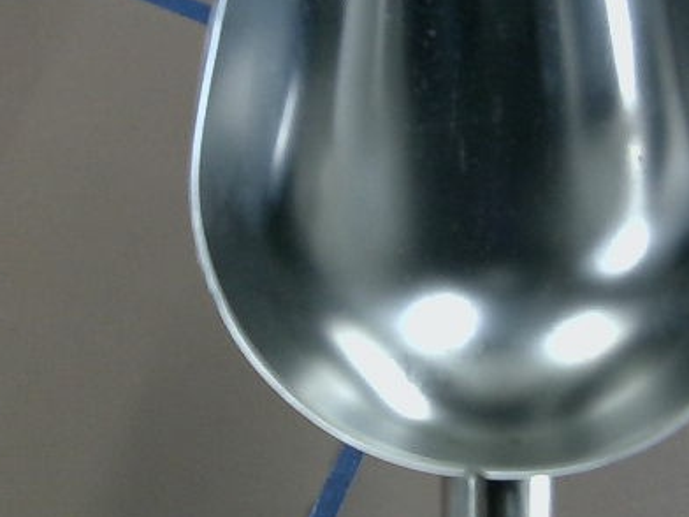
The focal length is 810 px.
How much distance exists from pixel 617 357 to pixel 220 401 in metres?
0.248

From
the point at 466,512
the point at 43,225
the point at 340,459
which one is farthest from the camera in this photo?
the point at 43,225

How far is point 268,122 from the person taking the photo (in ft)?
0.431

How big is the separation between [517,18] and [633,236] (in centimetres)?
4.1

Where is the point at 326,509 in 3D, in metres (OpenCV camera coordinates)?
(-0.007, 0.102, 0.334)

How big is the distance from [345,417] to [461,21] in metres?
0.067

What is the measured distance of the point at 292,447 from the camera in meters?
0.340

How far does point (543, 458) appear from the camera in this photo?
0.117m

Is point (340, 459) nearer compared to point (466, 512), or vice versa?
point (466, 512)

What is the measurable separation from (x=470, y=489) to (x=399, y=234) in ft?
0.130

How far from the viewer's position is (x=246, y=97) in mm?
132

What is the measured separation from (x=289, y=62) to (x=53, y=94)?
0.276 metres

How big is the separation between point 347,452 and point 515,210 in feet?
0.752

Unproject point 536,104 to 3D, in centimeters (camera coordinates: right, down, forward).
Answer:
(3.1, -2.5, 13.0)

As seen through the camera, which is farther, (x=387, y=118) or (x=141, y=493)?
(x=141, y=493)

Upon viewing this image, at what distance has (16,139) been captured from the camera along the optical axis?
1.235 ft

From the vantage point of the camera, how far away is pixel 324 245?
12.7cm

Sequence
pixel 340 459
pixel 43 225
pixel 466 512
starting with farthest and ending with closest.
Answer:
pixel 43 225 > pixel 340 459 > pixel 466 512

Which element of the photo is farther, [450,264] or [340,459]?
[340,459]

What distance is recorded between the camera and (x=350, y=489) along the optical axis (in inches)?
13.16

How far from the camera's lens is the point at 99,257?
0.363 metres

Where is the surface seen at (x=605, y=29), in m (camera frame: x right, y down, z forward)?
(0.044, -0.038, 0.132)

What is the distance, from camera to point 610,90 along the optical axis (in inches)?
5.12
